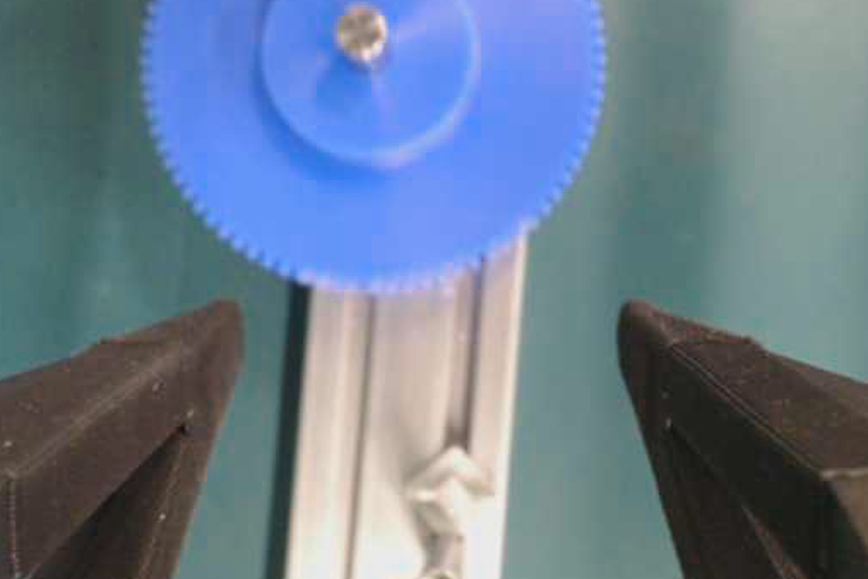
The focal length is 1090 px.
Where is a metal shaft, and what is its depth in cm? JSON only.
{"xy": [363, 35], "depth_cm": 27.0}
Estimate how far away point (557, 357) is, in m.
0.343
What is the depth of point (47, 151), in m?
0.352
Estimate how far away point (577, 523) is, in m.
0.338
